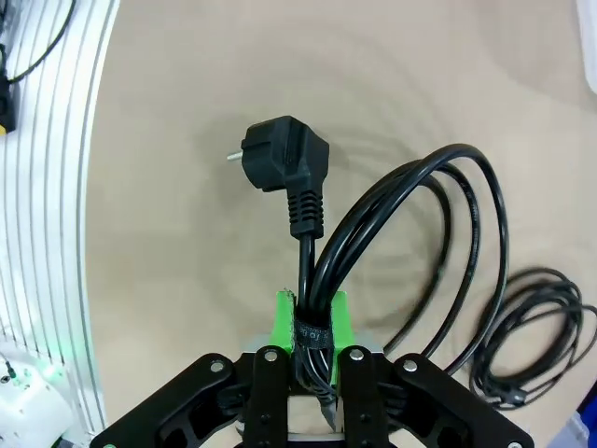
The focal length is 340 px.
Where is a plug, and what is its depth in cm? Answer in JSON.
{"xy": [284, 156], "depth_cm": 14.8}
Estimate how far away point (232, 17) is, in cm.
18.0
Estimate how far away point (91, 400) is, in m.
0.463
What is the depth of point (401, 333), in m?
0.245
